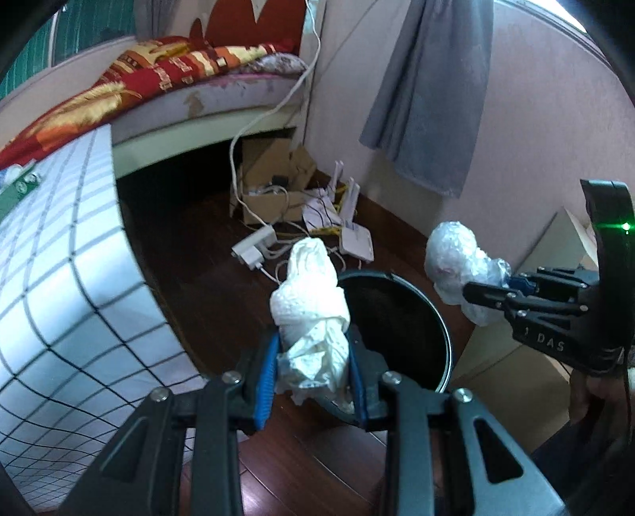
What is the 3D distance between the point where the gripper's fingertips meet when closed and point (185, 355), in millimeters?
121

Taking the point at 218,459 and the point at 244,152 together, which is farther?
the point at 244,152

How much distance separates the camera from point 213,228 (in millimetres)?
769

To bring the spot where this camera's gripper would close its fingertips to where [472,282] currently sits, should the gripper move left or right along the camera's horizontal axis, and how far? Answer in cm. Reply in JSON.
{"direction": "right", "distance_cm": 13.1}

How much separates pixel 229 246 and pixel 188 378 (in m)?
0.579

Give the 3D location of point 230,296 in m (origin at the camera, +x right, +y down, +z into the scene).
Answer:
(-0.210, 0.068, 0.607)

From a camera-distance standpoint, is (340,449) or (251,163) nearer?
(340,449)

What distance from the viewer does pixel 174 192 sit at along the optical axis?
2.940 feet

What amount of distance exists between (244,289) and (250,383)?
0.574 meters

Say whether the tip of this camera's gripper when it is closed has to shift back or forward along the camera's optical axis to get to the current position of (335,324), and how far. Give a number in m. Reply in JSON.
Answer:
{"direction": "back", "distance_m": 0.020}

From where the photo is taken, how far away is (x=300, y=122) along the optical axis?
851 millimetres

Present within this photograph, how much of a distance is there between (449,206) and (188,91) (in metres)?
0.838

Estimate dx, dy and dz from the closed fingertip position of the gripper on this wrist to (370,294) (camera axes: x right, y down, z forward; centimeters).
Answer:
(10.3, 0.7, 28.1)

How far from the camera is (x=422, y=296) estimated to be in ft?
1.188

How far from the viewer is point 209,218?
0.802 metres

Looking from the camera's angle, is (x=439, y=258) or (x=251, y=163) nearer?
(x=439, y=258)

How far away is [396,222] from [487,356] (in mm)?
561

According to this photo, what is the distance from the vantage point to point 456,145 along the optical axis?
1.321ft

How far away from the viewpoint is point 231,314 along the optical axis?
57.4 centimetres

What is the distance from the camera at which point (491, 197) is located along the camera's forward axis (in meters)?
0.526

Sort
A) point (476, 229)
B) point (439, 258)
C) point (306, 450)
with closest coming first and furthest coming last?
1. point (439, 258)
2. point (306, 450)
3. point (476, 229)

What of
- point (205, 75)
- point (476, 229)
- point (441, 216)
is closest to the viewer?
point (205, 75)

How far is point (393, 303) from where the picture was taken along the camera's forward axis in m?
0.408

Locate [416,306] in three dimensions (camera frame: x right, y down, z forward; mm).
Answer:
(177, 61, 377)

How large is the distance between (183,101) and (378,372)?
74.1 cm

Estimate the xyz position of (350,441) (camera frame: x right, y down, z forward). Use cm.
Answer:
(8.2, 35.6, 40.7)

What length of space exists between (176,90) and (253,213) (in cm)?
46.0
